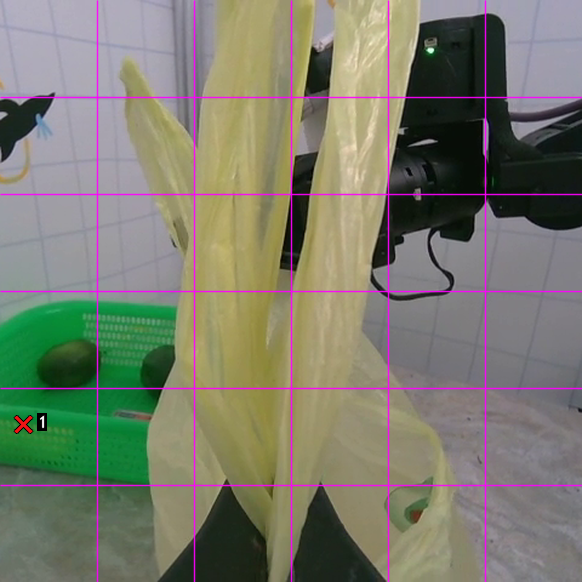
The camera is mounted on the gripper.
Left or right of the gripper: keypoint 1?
left
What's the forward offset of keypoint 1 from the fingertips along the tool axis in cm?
26.3
